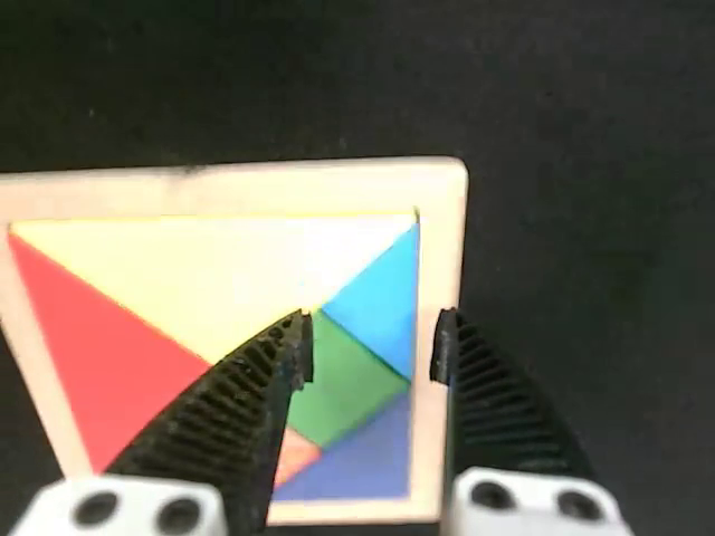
<question>how far is the green square seen at (352, 391) from the red triangle seen at (101, 357) in real life
I need it in centimeters. Answer in a sentence.</question>
<answer>Going straight from the red triangle seen at (101, 357) to the green square seen at (352, 391) covers 8.2 cm.</answer>
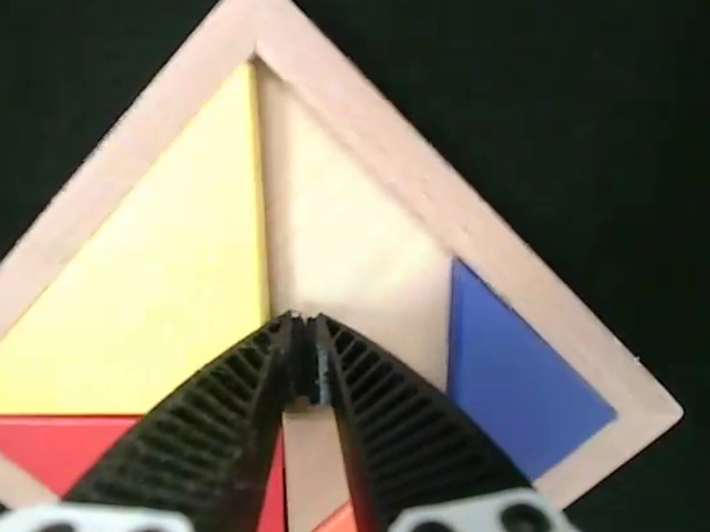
<question>how far is the point at (311, 44) from the point at (401, 452) in real life
I need it in centimeters. Answer in a sentence.</question>
<answer>Going straight from the point at (401, 452) to the point at (311, 44) covers 7.4 cm.</answer>
